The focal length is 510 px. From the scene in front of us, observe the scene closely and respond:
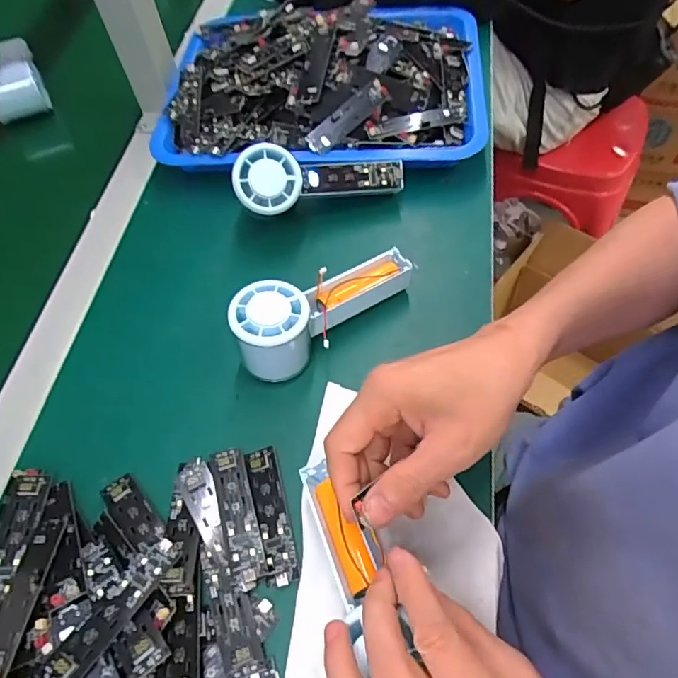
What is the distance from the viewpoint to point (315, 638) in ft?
1.02

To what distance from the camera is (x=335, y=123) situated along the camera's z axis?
48.7 centimetres

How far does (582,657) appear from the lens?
14.19 inches

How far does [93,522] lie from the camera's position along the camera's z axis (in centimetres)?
34.8

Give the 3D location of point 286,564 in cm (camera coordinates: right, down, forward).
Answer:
(-3.4, 14.5, 32.5)

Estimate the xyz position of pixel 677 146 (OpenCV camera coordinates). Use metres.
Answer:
(0.820, -0.465, 1.249)

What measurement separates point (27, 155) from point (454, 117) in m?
0.52

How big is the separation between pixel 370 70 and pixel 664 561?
18.28 inches

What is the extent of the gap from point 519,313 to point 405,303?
0.437ft

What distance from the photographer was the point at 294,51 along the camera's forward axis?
1.627ft

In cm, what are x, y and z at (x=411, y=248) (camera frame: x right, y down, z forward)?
(6.7, -8.3, 47.3)

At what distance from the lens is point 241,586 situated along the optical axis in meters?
0.32

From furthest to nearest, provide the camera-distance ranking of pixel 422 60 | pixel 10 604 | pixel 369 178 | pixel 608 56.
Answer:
pixel 608 56 > pixel 422 60 > pixel 369 178 > pixel 10 604

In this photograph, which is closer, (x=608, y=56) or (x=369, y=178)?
(x=369, y=178)

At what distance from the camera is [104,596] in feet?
1.00

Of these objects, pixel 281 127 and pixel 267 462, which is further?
pixel 281 127

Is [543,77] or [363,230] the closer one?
[363,230]

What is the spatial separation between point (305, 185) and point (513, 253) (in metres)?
1.03

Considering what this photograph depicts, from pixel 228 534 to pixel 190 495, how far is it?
0.04 m

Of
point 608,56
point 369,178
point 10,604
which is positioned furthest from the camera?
point 608,56

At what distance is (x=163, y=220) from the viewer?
50.2 cm

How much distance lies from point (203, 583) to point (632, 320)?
1.094 ft

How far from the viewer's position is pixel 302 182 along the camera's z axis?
451 mm
